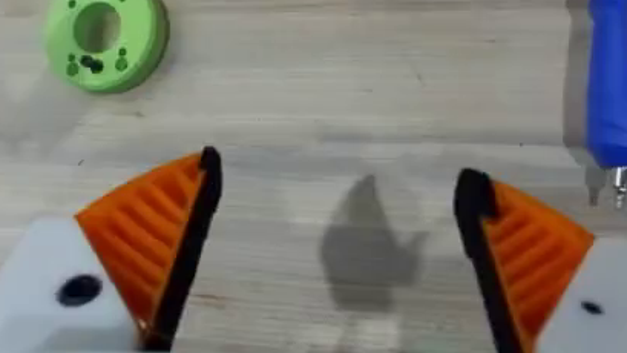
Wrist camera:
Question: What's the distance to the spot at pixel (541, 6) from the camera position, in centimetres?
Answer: Roughly 34.8cm.

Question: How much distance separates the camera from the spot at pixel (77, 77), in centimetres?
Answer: Roughly 39.9cm.

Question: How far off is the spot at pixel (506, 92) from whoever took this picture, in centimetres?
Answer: Roughly 35.1cm.

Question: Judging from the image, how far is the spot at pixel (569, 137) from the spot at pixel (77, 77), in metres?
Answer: Roughly 0.334m.

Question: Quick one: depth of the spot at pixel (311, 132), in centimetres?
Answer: Roughly 37.9cm.

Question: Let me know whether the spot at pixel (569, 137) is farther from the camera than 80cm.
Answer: No.

